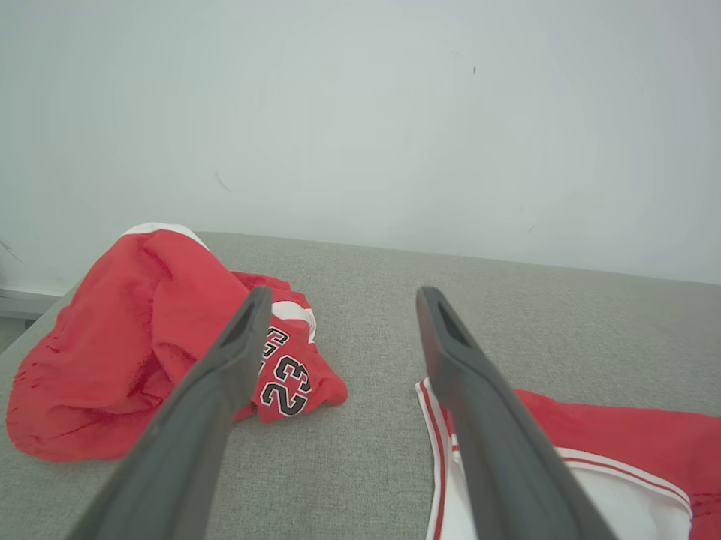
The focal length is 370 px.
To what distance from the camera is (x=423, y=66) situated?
0.545 metres

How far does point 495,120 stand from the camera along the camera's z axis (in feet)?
1.932

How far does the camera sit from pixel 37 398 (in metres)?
0.198

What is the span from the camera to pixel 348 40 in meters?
0.525

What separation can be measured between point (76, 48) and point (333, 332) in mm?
596

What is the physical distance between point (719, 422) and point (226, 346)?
0.398 meters

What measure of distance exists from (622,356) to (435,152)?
0.394m

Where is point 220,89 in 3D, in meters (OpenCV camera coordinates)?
(-0.219, -0.283, 0.550)

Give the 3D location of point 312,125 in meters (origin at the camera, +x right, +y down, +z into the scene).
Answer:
(-0.078, -0.234, 0.581)

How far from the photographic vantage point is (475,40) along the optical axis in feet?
1.743

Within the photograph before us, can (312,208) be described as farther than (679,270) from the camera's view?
No

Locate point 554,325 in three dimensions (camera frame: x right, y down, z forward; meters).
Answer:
(0.201, 0.058, 0.393)

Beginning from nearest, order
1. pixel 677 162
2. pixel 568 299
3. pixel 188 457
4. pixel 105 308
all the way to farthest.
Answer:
pixel 188 457 → pixel 105 308 → pixel 568 299 → pixel 677 162

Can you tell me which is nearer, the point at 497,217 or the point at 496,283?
the point at 496,283

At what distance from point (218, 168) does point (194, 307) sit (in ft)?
1.496

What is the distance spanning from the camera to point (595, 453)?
255 mm

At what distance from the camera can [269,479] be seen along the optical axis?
22.9 cm

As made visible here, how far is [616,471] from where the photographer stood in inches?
9.30

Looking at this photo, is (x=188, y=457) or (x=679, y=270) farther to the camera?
(x=679, y=270)

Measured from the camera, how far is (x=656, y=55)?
0.551 metres

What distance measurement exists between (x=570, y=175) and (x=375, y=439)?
23.25 inches

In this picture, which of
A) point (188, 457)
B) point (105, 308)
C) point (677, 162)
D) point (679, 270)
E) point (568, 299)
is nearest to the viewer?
point (188, 457)

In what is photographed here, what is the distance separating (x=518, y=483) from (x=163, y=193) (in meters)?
0.707
